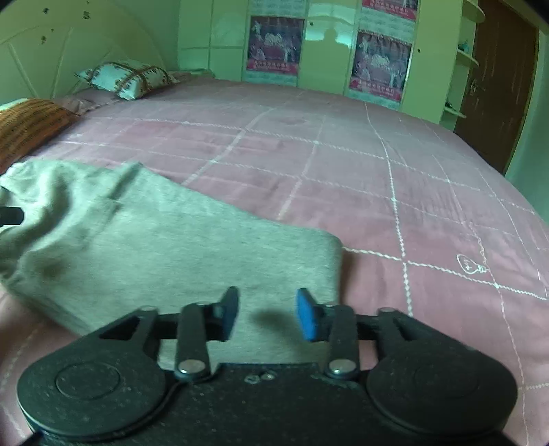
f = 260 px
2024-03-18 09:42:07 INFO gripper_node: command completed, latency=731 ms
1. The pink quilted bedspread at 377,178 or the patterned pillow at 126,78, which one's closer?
the pink quilted bedspread
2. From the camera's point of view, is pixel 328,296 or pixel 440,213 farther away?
pixel 440,213
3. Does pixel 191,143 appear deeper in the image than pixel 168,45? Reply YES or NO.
NO
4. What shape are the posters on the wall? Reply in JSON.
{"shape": "rectangular"}
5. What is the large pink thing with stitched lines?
It is a quilted bedspread covering a bed.
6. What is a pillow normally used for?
It is used to support the head while resting or sleeping.
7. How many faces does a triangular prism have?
Five faces
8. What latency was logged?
731 ms
